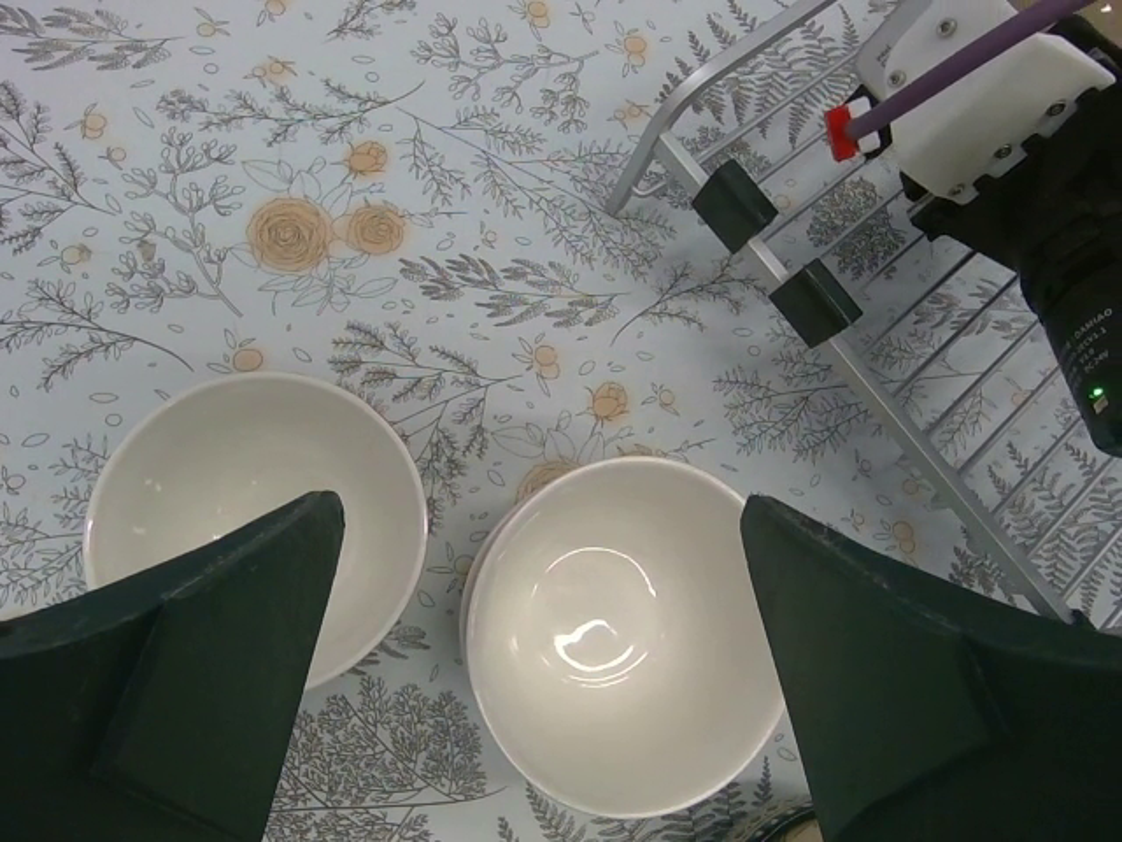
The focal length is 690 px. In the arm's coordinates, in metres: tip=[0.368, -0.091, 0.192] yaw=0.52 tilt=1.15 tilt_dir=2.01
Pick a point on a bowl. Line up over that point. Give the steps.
Bowl: at (248, 442)
Going straight down, the gripper lands at: (500, 542)
Offset right in the picture ≈ -0.101 m
Offset up in the picture ≈ 0.049 m
Picture right, in the arm's axes = (cos(yaw), sin(yaw)) = (cos(0.52), sin(0.52)) = (0.868, 0.497)
Picture up, in the arm's axes = (-sin(yaw), cos(yaw)) = (-0.497, 0.868)
Move = offset right × picture right + offset up × picture up = -0.101 × (0.868, 0.497) + 0.049 × (-0.497, 0.868) = (-0.112, -0.008) m
New position = tip + move = (0.368, -0.091) + (-0.112, -0.008) = (0.256, -0.099) m
Length of the move = √((-0.112)² + (-0.008)²) = 0.112 m
Lined up before moving (within 0.02 m)? 0.112 ≥ 0.02, so no
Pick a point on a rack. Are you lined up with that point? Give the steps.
Rack: at (1045, 525)
Going straight down, the gripper lands at: (500, 542)
Offset right in the picture ≈ 0.302 m
Offset up in the picture ≈ 0.024 m
Picture right, in the arm's axes = (cos(yaw), sin(yaw)) = (cos(0.52), sin(0.52)) = (0.868, 0.497)
Picture up, in the arm's axes = (-sin(yaw), cos(yaw)) = (-0.497, 0.868)
Move = offset right × picture right + offset up × picture up = 0.302 × (0.868, 0.497) + 0.024 × (-0.497, 0.868) = (0.250, 0.171) m
New position = tip + move = (0.368, -0.091) + (0.250, 0.171) = (0.618, 0.080) m
Length of the move = √(0.250² + 0.171²) = 0.303 m
Lined up (within 0.02 m)? 0.303 ≥ 0.02, so no
